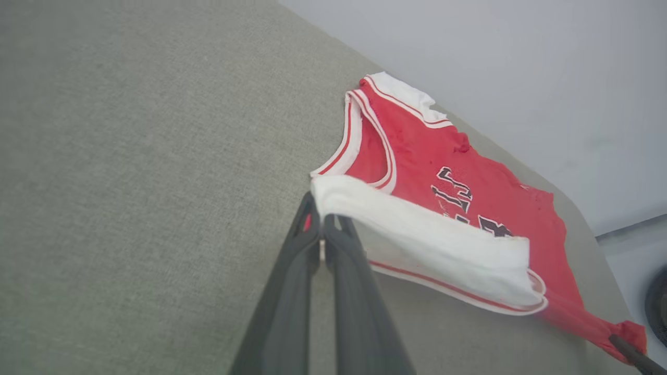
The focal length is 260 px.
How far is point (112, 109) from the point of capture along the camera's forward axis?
0.198 metres

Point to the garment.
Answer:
(411,151)

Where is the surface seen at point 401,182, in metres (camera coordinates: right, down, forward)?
(0.079, 0.006, 0.295)

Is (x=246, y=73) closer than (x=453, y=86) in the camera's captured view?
Yes

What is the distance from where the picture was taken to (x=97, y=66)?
212mm

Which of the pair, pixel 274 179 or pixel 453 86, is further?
pixel 453 86

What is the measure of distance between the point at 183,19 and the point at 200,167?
8.02 inches

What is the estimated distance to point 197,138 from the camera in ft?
0.707

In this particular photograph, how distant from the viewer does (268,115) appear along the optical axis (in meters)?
0.262

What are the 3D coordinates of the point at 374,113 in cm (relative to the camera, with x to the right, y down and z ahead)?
(5.5, -8.2, 33.4)

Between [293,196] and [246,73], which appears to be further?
[246,73]

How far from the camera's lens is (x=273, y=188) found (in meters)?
0.223

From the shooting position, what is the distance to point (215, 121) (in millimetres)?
231

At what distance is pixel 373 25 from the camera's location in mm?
589

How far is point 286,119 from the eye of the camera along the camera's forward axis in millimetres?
270

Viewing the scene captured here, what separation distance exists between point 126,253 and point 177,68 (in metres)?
0.177

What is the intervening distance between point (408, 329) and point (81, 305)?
23.7 cm

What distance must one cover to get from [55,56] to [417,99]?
0.425 m
